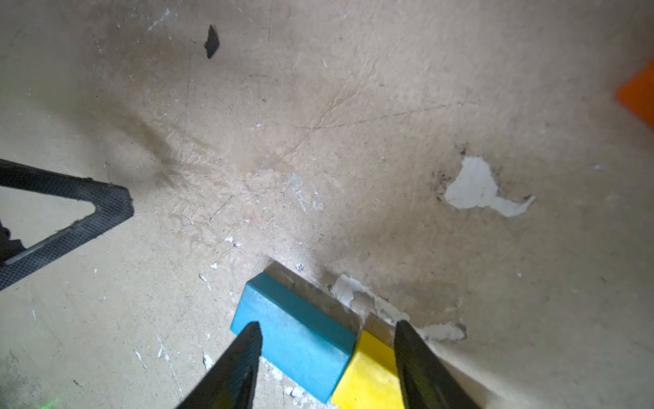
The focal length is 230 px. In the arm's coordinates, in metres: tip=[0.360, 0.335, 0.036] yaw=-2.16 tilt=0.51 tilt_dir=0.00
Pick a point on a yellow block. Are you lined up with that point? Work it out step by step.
Yellow block: at (372, 375)
Spot straight below the gripper: (340, 307)
Gap right in the image ≈ 0.018 m
Gap up in the image ≈ -0.019 m
Image right, in the arm's axes = (cos(yaw), sin(yaw)) = (cos(-2.16), sin(-2.16)) = (-0.556, -0.831)
Image up, in the arm's axes = (-sin(yaw), cos(yaw)) = (0.831, -0.556)
Move = gap right × image right + gap up × image up = 0.018 × (-0.556, -0.831) + (-0.019) × (0.831, -0.556) = (-0.026, -0.004) m
Goal = tip + move = (0.360, 0.335) + (-0.026, -0.004) = (0.334, 0.331) m
Length of the move = √((-0.026)² + (-0.004)²) = 0.026 m
Lined up (within 0.02 m)? 0.026 ≥ 0.02, so no
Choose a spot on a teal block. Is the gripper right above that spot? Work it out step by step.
Teal block: at (300, 339)
Spot straight below the gripper: (340, 307)
Gap right in the image ≈ -0.016 m
Gap up in the image ≈ -0.011 m
Image right, in the arm's axes = (cos(yaw), sin(yaw)) = (cos(-2.16), sin(-2.16)) = (-0.556, -0.831)
Image up, in the arm's axes = (-sin(yaw), cos(yaw)) = (0.831, -0.556)
Move = gap right × image right + gap up × image up = -0.016 × (-0.556, -0.831) + (-0.011) × (0.831, -0.556) = (0.000, 0.019) m
Goal = tip + move = (0.360, 0.335) + (0.000, 0.019) = (0.360, 0.354) m
Length of the move = √(0.000² + 0.019²) = 0.019 m
Lined up (within 0.02 m)? 0.019 < 0.02, so yes
